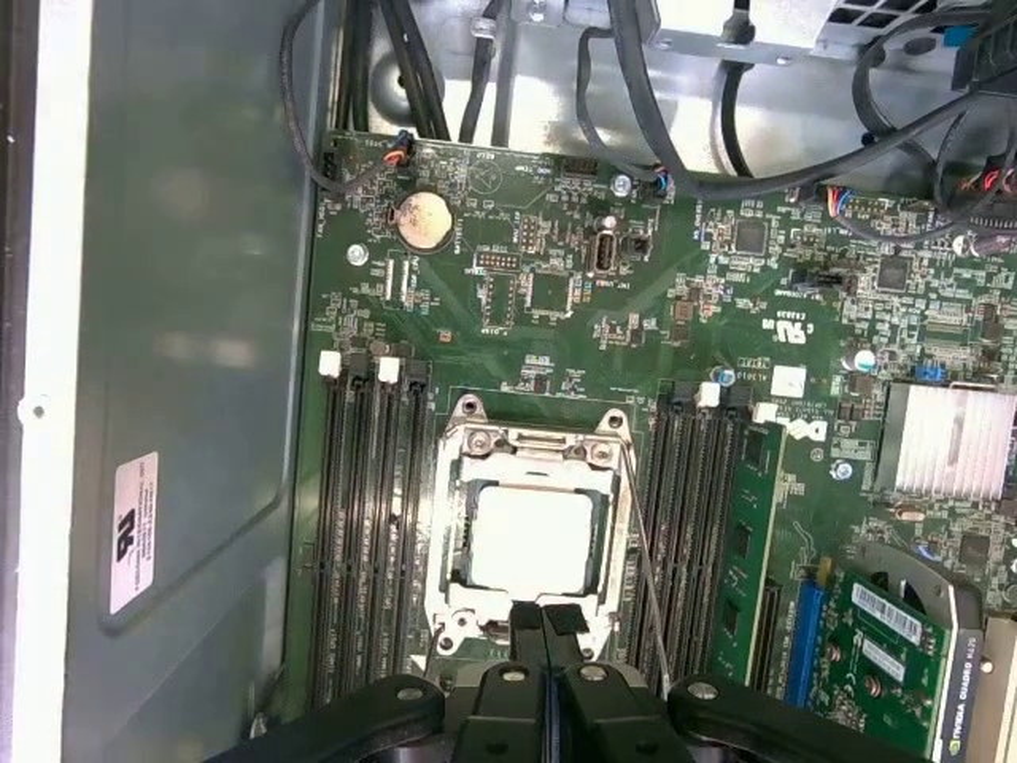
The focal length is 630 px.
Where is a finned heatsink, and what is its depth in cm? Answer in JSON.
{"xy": [944, 433], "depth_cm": 24.3}
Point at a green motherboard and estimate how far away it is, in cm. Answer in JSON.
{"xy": [542, 286], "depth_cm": 24.0}
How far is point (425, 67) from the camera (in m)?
0.237
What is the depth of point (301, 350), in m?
0.234
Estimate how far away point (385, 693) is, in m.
0.107
